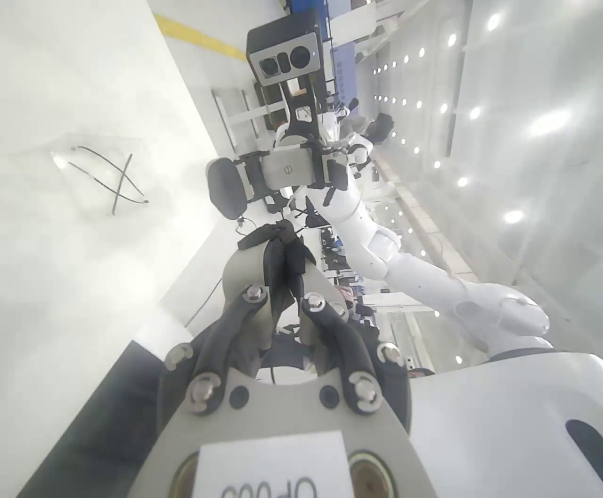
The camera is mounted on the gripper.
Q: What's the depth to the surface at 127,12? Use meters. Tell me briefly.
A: The camera is 0.339 metres from the surface at 127,12.
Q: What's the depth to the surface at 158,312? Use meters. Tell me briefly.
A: The camera is 0.686 metres from the surface at 158,312.
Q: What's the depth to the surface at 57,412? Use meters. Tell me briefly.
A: The camera is 0.209 metres from the surface at 57,412.
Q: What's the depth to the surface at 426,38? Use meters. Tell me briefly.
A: The camera is 4.706 metres from the surface at 426,38.
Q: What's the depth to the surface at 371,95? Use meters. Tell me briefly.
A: The camera is 5.693 metres from the surface at 371,95.
